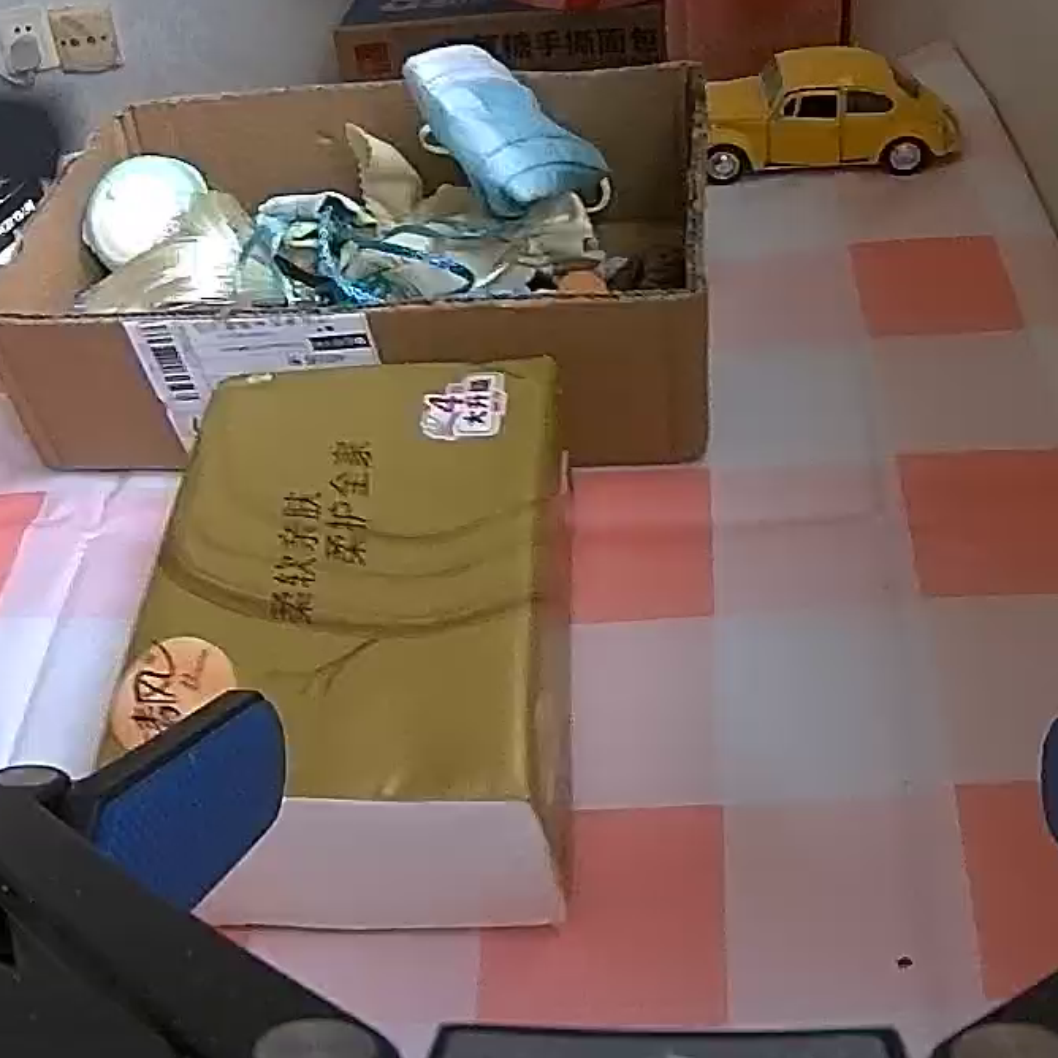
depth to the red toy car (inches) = Red toy car not visible.
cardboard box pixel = (646, 366)
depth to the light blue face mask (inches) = 13.2
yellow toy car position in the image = (837, 113)
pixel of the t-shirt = T-shirt not found.
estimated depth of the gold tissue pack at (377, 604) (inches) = 9.5
